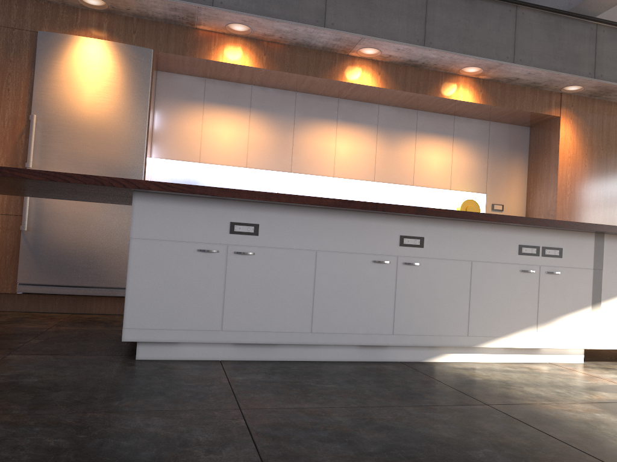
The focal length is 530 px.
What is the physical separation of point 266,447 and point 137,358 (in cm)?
149

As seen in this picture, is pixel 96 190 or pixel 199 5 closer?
pixel 96 190

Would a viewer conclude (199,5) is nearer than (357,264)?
No

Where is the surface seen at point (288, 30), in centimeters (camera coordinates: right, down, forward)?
(-39, -197, 496)

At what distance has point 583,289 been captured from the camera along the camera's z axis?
3.66m

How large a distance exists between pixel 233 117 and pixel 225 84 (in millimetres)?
356

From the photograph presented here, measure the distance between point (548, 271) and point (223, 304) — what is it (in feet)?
7.07

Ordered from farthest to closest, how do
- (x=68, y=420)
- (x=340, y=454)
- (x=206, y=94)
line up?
(x=206, y=94) > (x=68, y=420) > (x=340, y=454)

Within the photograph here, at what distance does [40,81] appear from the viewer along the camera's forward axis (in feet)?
15.1

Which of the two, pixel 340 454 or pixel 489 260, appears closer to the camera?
pixel 340 454

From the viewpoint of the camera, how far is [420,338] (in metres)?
3.32

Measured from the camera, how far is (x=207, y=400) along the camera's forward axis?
219 cm

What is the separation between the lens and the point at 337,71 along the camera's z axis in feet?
17.8

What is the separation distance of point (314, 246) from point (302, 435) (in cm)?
146

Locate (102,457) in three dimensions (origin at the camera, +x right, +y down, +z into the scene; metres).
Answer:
(-0.65, 0.61, 1.52)

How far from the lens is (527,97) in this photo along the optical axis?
6.05 meters

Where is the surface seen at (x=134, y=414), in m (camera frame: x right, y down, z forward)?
(-0.72, 0.63, 1.94)

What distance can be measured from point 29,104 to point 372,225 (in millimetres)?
3358

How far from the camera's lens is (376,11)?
501 cm

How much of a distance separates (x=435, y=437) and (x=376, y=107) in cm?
479

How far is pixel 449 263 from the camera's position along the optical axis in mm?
3381

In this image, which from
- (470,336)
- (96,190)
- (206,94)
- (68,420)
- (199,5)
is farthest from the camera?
(206,94)

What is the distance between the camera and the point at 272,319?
3.06 m
